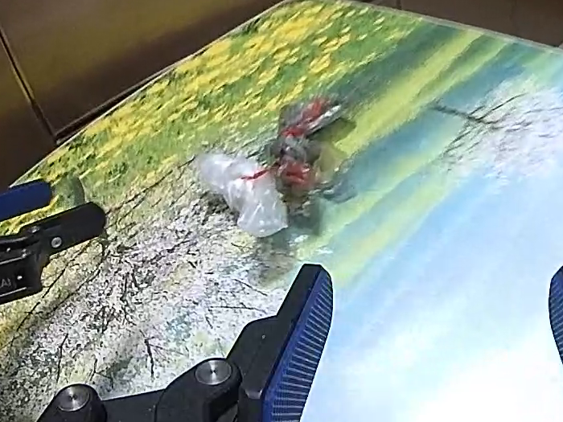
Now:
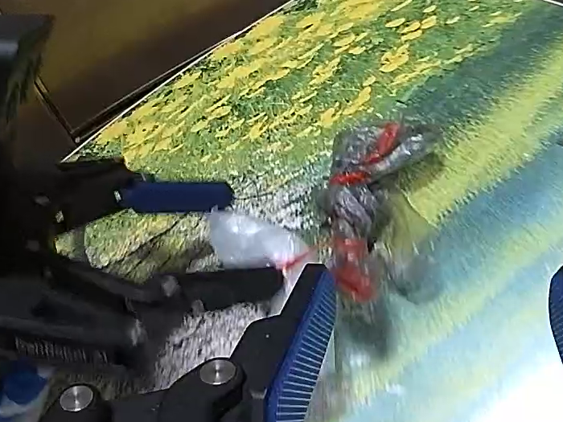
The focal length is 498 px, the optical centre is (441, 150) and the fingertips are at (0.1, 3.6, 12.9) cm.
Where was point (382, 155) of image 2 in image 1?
[313, 118]
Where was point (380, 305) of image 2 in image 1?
[314, 206]
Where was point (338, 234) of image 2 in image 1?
[285, 165]
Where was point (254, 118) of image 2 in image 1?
[217, 108]
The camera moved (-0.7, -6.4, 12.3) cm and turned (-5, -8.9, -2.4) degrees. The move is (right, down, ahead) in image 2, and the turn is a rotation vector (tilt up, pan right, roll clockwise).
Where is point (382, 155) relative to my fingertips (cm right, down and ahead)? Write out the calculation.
Match in image 1: (313, 118)
Lens distortion: small
With the camera's turn undone = (313, 118) rotated by (5, 8.9, 2.4) degrees = (394, 72)
Disparity in y = 72 - 155 = -83 px
Pixels from centre = 72 - 150 = -78 px
Depth = (focal length × move down - pixels from centre × move ahead) / disparity = (498 × (-6.4) - (-78) × 12.3) / (-83) = (-3187.2 - (-959.4)) / (-83) = -2227.8 / (-83) = 26.8 cm
Right of the camera = (x - centre x) × depth / focal length = (382 - 441) × 26.8 / 498 = -3.2 cm
Down from the camera = (y - centre y) × depth / focal length = (155 - 150) × 26.8 / 498 = 0.3 cm
Offset = (right, down, depth) - fingertips = (-3.2, 0.3, 26.8) - (0.1, 3.6, 12.9) = (-3.3, -3.3, 13.9) cm
Between the fingers? no
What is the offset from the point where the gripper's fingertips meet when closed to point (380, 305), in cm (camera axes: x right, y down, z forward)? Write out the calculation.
Match in image 1: (314, 206)
Lens distortion: small
With the camera's turn undone = (314, 206) rotated by (5, 8.9, 2.4) degrees = (393, 158)
Disparity in y = 158 - 305 = -147 px
Pixels from centre = 158 - 150 = 8 px
Depth = (focal length × move down - pixels from centre × move ahead) / disparity = (498 × (-6.4) - 8 × 12.3) / (-147) = (-3187.2 - 98.4) / (-147) = -3285.6 / (-147) = 22.4 cm
Right of the camera ≈ -2.8 cm
Down from the camera ≈ 7.3 cm
Offset = (right, down, depth) - fingertips = (-2.8, 7.3, 22.4) - (0.1, 3.6, 12.9) = (-2.9, 3.7, 9.5) cm
Between the fingers? no
